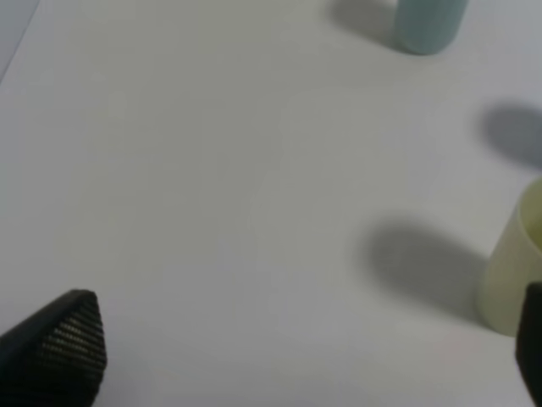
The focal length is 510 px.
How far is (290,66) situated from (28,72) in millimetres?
247

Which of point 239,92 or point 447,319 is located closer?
point 447,319

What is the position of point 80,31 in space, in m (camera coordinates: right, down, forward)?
(-0.193, -0.171, 0.530)

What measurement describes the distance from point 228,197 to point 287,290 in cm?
9.1

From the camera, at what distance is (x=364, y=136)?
1.404 ft

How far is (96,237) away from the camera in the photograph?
14.49 inches

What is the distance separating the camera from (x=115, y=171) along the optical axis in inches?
16.04

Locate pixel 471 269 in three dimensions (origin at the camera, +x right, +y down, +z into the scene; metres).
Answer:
(0.135, 0.046, 0.348)

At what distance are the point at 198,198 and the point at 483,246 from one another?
0.678 ft

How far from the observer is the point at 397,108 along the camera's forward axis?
1.472 ft

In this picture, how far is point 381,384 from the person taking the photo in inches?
11.81

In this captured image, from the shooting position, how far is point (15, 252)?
1.184 ft

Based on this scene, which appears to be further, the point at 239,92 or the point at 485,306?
the point at 239,92

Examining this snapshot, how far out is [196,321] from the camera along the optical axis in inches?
12.84

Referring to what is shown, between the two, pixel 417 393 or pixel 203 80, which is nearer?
pixel 417 393

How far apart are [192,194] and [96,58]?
20.3cm

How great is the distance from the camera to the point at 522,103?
0.449 metres

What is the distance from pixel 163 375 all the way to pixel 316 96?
0.271 m

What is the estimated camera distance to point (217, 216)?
1.240 ft

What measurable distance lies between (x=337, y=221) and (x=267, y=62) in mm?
196

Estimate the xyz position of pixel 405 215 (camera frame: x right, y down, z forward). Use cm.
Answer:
(9.9, 1.1, 37.6)
